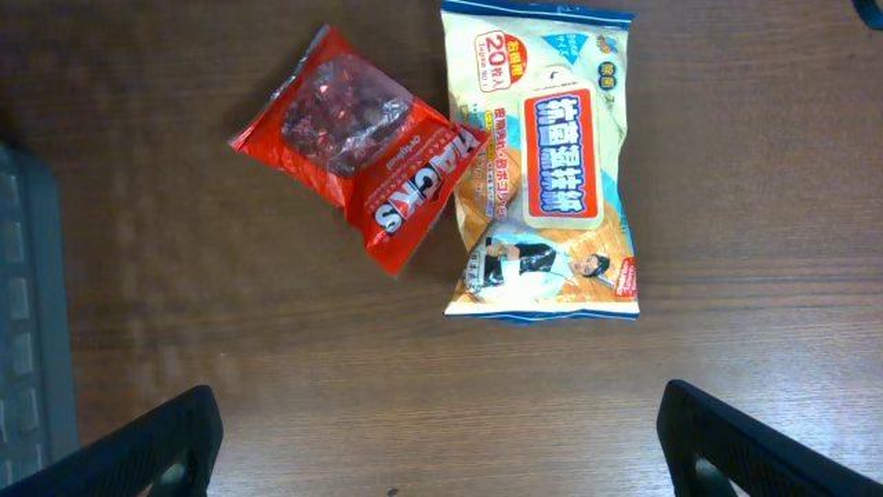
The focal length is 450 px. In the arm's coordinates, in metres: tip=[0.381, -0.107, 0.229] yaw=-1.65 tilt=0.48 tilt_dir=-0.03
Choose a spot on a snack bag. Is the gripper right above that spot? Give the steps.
Snack bag: at (345, 130)
Spot straight below the gripper: (447, 309)
Error right in the picture ≈ -0.070 m
Error up in the picture ≈ 0.117 m
Picture right, in the arm's axes = (cos(yaw), sin(yaw)) = (cos(-1.65), sin(-1.65)) = (-0.079, -0.997)
Picture up, in the arm's axes = (-sin(yaw), cos(yaw)) = (0.997, -0.079)
Move = error right * picture right + error up * picture up = -0.070 * (-0.079, -0.997) + 0.117 * (0.997, -0.079) = (0.122, 0.061) m
New position = tip + move = (0.381, -0.107) + (0.122, 0.061) = (0.503, -0.046) m
Distance to move = sqrt(0.122^2 + 0.061^2) = 0.136 m
Lined up (within 0.02 m)? 0.136 >= 0.02, so no
